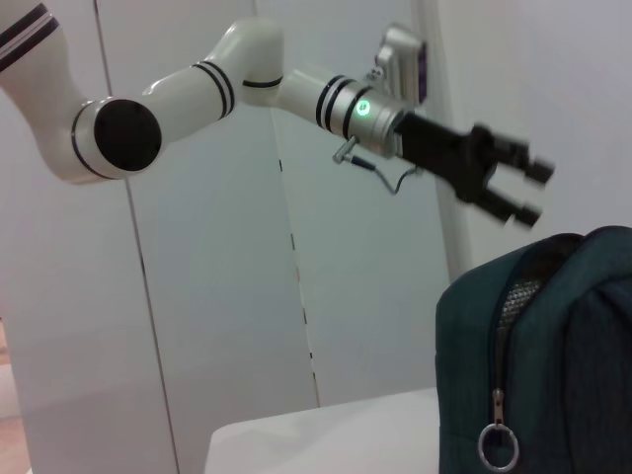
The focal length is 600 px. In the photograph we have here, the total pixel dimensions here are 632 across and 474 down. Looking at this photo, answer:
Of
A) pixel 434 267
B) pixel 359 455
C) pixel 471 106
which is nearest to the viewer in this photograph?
pixel 359 455

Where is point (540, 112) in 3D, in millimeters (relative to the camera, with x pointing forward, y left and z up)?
(889, -321, 187)

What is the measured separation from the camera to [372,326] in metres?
1.522

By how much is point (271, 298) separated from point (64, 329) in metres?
0.561

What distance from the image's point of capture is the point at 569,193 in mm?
852

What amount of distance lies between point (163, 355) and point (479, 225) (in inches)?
35.93

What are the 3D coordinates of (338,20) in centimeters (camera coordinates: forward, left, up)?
(136.5, -3.5, 49.7)

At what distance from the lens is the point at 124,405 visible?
1.632 m

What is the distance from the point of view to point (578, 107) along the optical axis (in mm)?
796

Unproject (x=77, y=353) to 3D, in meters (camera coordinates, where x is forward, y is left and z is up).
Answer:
(1.620, 0.658, -0.306)

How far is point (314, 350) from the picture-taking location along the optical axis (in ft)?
5.133

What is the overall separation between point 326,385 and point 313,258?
34.1 centimetres

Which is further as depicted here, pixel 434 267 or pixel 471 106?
pixel 434 267

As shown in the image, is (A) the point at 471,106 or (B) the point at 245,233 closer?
(A) the point at 471,106

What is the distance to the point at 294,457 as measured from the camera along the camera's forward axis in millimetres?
639

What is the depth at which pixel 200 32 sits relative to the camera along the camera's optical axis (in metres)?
1.473

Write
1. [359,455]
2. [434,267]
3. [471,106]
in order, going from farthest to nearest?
[434,267], [471,106], [359,455]

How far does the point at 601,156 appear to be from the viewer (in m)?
0.768

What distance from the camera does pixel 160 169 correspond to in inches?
61.25

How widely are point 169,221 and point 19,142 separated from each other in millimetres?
428

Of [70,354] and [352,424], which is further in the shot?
[70,354]

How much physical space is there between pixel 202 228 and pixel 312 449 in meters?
1.008

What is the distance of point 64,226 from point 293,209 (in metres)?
0.611
